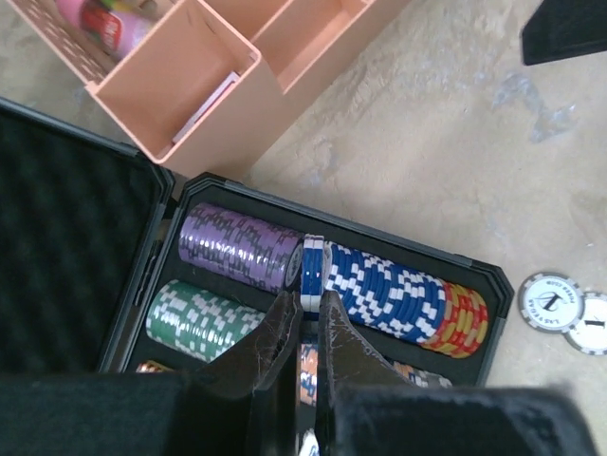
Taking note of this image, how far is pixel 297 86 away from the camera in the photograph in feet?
0.898

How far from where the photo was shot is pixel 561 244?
259 millimetres

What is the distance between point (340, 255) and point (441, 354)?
7.9 centimetres

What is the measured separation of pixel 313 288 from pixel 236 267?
11.3cm

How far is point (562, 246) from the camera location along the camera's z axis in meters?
0.259

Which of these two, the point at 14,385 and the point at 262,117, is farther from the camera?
the point at 262,117

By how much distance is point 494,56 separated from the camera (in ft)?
0.926

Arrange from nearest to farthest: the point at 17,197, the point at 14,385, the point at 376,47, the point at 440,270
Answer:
the point at 14,385
the point at 440,270
the point at 17,197
the point at 376,47

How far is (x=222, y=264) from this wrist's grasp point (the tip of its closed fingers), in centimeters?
10.6

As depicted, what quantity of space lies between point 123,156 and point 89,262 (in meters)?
0.071

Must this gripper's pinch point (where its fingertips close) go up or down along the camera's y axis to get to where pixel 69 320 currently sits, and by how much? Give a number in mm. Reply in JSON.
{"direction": "down", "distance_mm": 32}

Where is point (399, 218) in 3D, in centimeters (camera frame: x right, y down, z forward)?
(6.8, -0.7, 28.4)

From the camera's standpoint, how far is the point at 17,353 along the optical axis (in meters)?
0.256

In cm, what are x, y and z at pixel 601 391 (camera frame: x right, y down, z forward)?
(19.2, 10.5, 24.4)

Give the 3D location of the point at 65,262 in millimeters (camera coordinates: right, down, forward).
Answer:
(-146, 21, 261)

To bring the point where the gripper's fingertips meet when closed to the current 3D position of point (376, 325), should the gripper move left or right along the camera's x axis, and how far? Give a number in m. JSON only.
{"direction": "right", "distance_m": 0.037}

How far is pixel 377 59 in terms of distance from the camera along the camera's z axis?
0.301 m

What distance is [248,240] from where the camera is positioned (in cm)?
23.6

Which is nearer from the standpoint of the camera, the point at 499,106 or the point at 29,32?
the point at 499,106

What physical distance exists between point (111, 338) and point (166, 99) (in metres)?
0.158

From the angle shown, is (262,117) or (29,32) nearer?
(262,117)

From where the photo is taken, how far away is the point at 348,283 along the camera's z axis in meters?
0.223

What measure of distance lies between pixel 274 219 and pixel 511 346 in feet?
0.579

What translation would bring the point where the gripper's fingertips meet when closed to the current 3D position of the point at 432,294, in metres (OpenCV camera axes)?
(0.066, 0.009, 0.068)

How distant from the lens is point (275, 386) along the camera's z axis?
0.221ft

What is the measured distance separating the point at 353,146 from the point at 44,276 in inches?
8.54

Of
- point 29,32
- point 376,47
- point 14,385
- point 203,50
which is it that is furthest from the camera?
point 29,32
